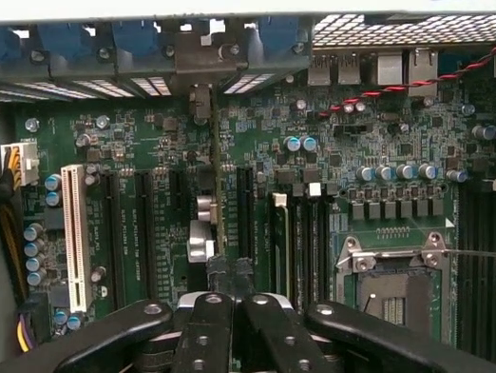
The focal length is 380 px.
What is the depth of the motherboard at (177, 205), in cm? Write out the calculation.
Actual size: about 27.5 cm
Opposite edges: (22, 204), (458, 208)
Size in pixels = sqrt((458 - 22)^2 + (208 - 204)^2) = 436 px
Depth = focal length * actual size / size in pixels = 380 * 27.5 / 436 = 24.0 cm
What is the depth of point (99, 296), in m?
0.23
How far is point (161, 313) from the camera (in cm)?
9.5
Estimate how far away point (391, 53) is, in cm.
20.3
